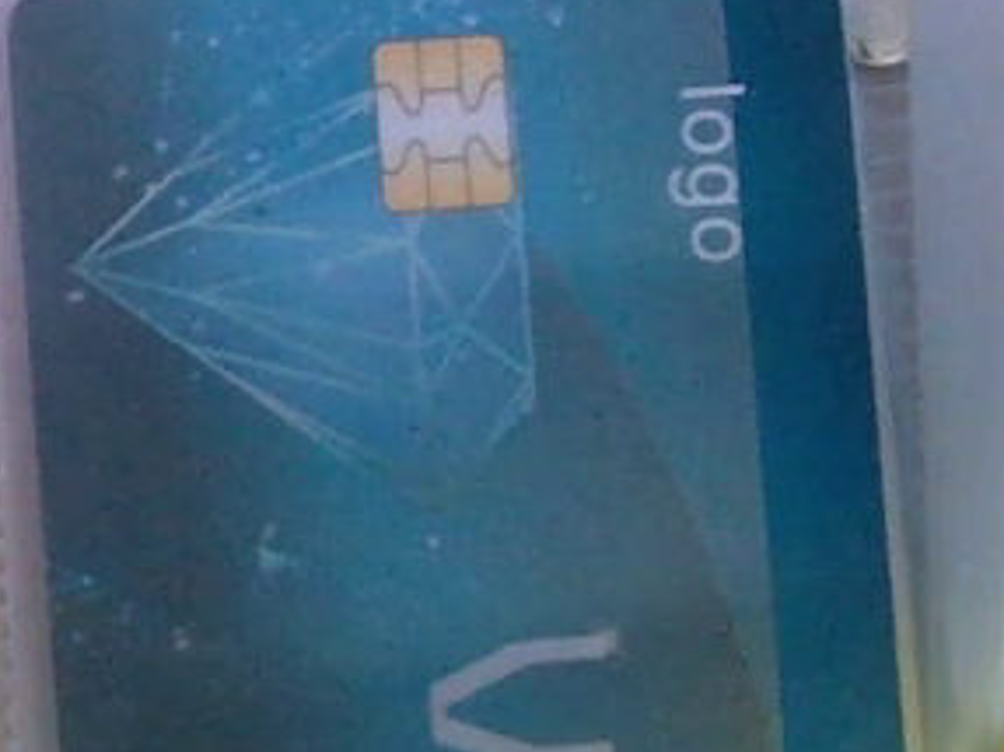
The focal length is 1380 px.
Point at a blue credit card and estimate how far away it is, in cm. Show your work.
Pixel: (460, 456)
Edges: (45, 537), (879, 486)
Span in the image = sqrt((879 - 45)^2 + (537 - 486)^2) = 836 px
Real span ≈ 5.5 cm
Distance = focal length * real span / span in the image = 1380 * 5.5 / 836 = 9.1 cm
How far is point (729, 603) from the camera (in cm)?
8.9
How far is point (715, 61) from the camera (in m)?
0.091
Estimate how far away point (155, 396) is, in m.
0.089
